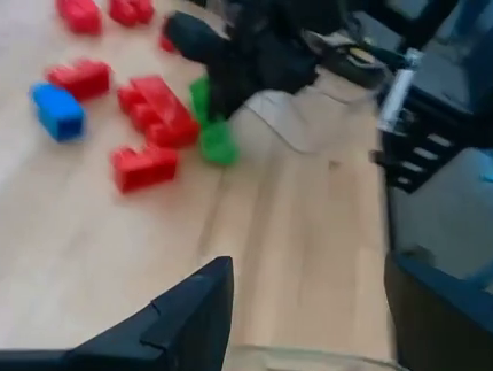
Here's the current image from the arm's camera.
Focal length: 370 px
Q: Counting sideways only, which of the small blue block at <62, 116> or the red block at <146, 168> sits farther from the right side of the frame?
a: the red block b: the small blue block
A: b: the small blue block
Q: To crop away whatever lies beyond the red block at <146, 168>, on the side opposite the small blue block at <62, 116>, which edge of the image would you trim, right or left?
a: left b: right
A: b: right
